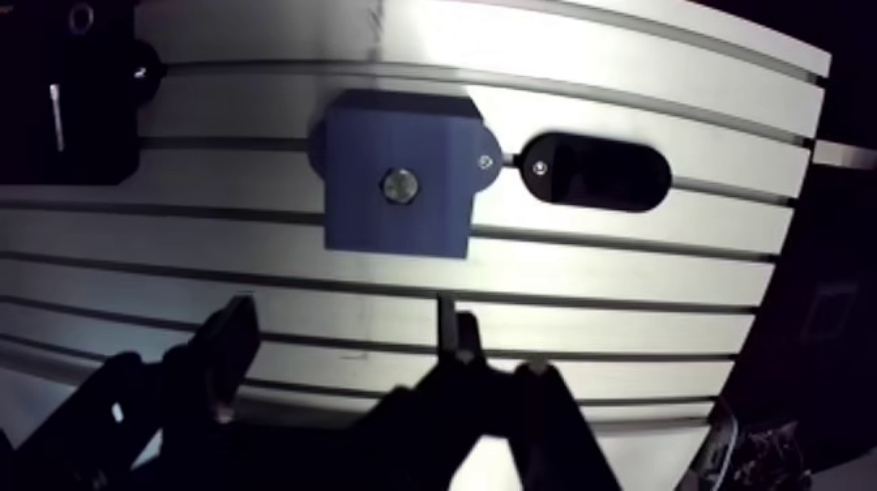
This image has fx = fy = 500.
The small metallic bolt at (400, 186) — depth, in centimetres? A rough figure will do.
The small metallic bolt at (400, 186) sits about 24 cm away.

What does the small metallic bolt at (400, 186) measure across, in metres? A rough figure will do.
0.02 m wide.

